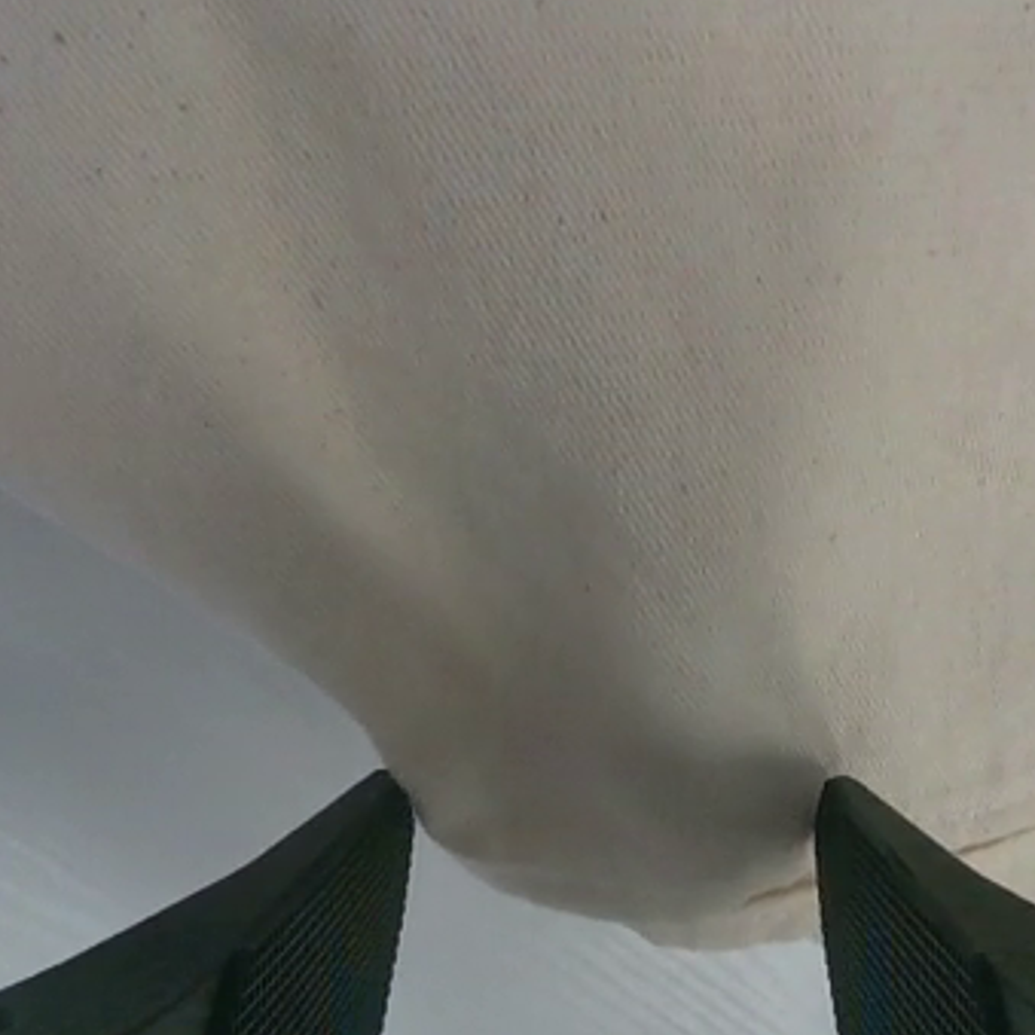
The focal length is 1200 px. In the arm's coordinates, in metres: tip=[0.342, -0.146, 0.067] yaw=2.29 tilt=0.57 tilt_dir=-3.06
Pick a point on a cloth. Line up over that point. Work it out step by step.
Cloth: at (392, 337)
Going straight down, the gripper lands at: (568, 749)
Offset right in the picture ≈ -0.019 m
Offset up in the picture ≈ 0.055 m
Picture right, in the arm's axes = (cos(yaw), sin(yaw)) = (cos(2.29), sin(2.29)) = (-0.659, 0.752)
Picture up, in the arm's axes = (-sin(yaw), cos(yaw)) = (-0.752, -0.659)
Move = offset right × picture right + offset up × picture up = -0.019 × (-0.659, 0.752) + 0.055 × (-0.752, -0.659) = (-0.029, -0.051) m
New position = tip + move = (0.342, -0.146) + (-0.029, -0.051) = (0.313, -0.197) m
Distance to move = √((-0.029)² + (-0.051)²) = 0.059 m
Lined up before the move (within 0.02 m)? 0.059 ≥ 0.02, so no
